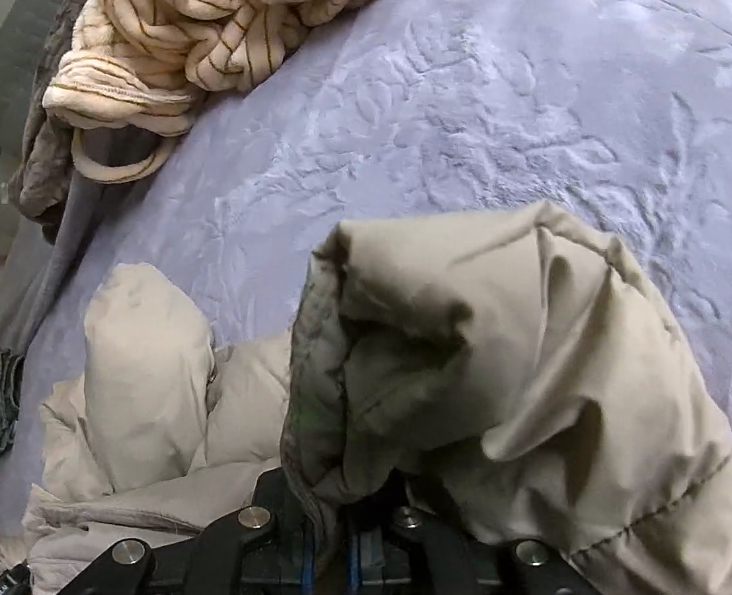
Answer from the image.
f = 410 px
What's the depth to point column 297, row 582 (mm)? Maybe 63 mm.
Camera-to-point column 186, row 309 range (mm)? The depth is 169 mm.
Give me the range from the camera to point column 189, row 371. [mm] I'd say 151 mm.
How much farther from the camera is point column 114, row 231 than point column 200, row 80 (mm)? Point column 114, row 231 is farther by 97 mm.
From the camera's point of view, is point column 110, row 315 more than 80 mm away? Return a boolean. true
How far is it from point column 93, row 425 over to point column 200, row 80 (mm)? The distance is about 292 mm.
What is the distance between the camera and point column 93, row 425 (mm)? The camera is 139 mm from point column 93, row 425.
